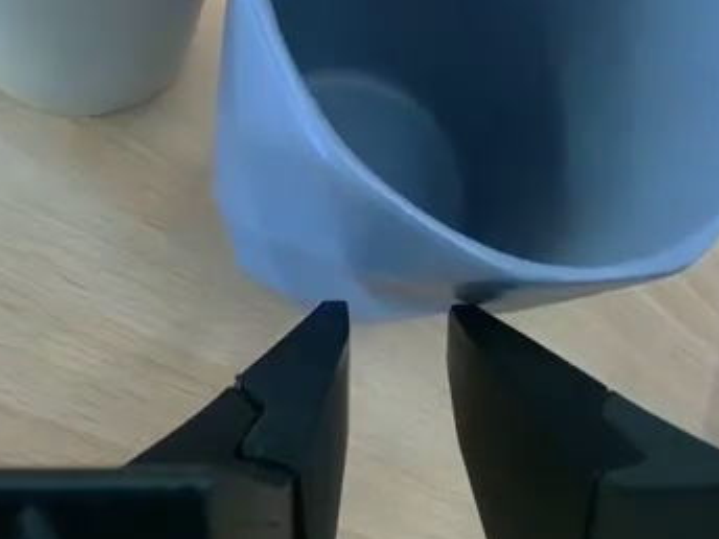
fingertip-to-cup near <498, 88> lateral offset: right: 2.7cm
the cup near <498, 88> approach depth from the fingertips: 6.2cm
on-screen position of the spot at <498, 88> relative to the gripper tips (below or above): above
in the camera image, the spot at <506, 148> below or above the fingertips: above
